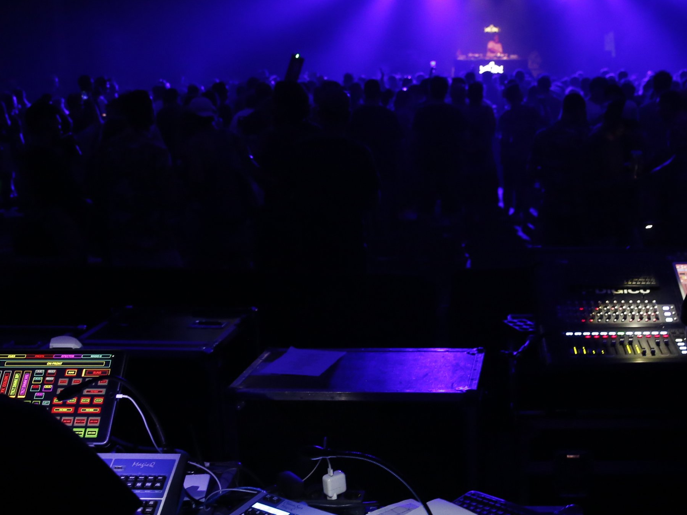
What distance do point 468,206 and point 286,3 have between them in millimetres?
11257

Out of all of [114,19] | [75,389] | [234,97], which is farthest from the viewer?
[114,19]

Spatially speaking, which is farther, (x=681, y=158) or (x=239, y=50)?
(x=239, y=50)

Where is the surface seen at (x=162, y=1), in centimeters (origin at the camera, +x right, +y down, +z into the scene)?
(-313, -450, 1715)

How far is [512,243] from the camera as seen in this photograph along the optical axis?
294 inches

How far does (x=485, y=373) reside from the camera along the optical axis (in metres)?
2.96

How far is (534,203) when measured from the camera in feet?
27.0

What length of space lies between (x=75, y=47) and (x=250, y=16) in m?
3.15

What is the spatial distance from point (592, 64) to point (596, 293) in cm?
1717

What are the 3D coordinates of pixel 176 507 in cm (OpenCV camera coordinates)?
(-35, 53, 195)

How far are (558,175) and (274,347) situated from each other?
9.64 feet

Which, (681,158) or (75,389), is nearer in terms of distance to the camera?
(75,389)

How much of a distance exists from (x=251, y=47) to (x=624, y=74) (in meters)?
8.43

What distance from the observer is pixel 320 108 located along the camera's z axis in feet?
15.9

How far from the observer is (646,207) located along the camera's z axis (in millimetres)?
5952

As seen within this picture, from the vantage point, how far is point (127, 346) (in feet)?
10.5

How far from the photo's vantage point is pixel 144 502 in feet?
6.27

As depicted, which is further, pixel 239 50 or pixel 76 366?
pixel 239 50

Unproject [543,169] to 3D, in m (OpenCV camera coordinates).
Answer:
(1.37, -0.60, 6.17)

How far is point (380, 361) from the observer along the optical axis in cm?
286

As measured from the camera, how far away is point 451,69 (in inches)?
768

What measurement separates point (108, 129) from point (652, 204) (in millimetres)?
3513

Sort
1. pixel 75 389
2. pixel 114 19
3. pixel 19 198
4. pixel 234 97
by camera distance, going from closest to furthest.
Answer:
pixel 75 389
pixel 19 198
pixel 234 97
pixel 114 19
